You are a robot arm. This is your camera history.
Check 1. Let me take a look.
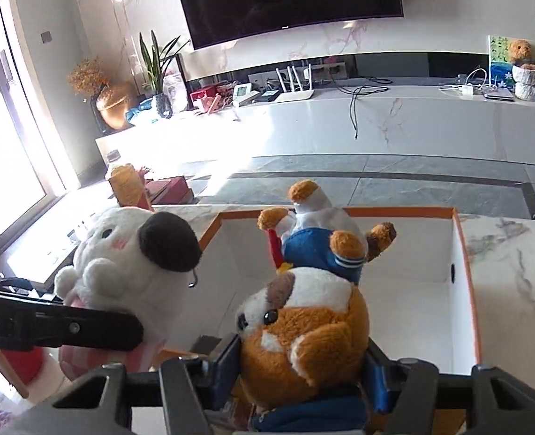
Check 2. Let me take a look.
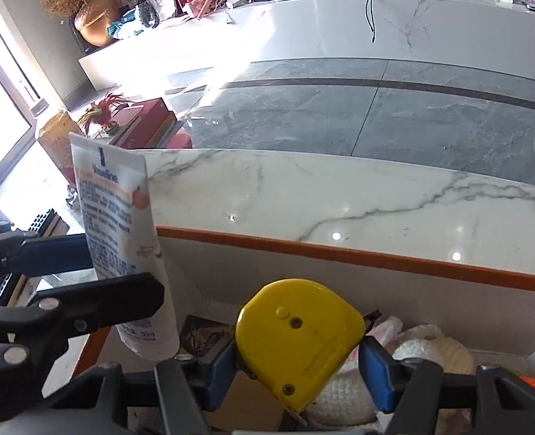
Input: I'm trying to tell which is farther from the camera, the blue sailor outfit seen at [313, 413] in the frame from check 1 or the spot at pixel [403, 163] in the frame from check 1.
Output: the spot at pixel [403, 163] in the frame from check 1
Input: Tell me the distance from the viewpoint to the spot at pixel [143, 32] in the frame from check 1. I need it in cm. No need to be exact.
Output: 202 centimeters
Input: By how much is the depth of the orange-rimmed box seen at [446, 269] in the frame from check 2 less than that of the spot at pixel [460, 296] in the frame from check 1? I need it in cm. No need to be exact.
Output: 14 centimeters
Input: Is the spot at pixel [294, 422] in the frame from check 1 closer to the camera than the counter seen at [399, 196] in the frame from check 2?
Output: yes
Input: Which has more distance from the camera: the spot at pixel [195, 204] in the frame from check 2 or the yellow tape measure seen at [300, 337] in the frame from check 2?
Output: the spot at pixel [195, 204] in the frame from check 2
